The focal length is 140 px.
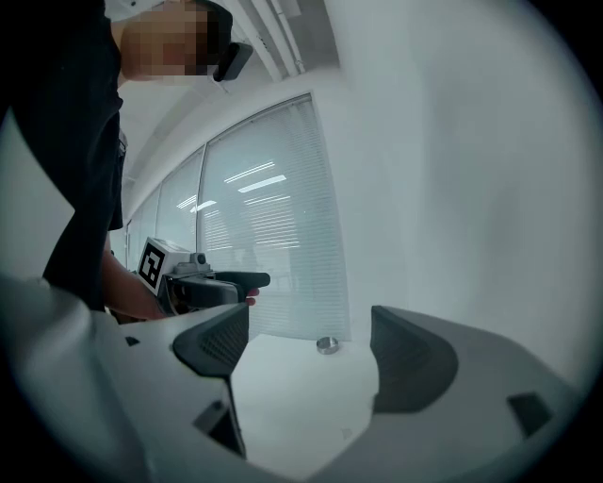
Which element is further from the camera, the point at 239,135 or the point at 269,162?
the point at 239,135

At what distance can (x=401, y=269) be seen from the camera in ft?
1.840

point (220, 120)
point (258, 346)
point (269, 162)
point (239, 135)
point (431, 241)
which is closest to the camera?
point (431, 241)

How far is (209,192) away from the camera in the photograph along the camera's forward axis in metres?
1.022

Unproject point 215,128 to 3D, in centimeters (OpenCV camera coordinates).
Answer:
(-99.8, -118.6, 118.0)

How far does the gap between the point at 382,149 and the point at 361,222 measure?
15.40 inches

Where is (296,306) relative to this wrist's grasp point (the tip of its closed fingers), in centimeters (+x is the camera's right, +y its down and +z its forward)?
(-4.4, 31.4, 59.9)

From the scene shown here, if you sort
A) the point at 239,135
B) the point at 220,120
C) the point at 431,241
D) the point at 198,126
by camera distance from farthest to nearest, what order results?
the point at 198,126 → the point at 220,120 → the point at 239,135 → the point at 431,241

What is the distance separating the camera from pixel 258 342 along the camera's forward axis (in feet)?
2.312

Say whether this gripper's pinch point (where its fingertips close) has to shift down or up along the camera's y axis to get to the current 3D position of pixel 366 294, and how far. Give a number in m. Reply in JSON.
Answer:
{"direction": "down", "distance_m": 0.215}

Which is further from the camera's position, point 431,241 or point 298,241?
point 298,241

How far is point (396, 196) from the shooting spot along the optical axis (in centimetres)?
54.6

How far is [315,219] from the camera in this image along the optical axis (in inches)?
28.51

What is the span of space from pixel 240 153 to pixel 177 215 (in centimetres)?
93.2

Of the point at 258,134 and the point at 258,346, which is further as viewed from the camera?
the point at 258,134

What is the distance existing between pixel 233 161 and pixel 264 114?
1.632 feet

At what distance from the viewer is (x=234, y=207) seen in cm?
90.6

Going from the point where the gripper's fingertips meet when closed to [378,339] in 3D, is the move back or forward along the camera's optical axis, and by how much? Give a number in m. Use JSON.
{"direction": "back", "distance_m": 0.038}

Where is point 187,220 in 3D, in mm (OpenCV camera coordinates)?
(-1088, -150, 1072)

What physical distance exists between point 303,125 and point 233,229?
0.848 m

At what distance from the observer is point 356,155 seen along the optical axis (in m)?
0.686

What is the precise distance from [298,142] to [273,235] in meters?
0.608

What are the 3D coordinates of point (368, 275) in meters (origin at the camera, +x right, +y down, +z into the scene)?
(0.288, 0.180, 0.608)

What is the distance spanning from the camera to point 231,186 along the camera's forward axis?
3.089ft

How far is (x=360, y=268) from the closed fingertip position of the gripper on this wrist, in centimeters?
58.7

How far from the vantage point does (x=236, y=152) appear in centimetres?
98.8

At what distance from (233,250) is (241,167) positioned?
605mm
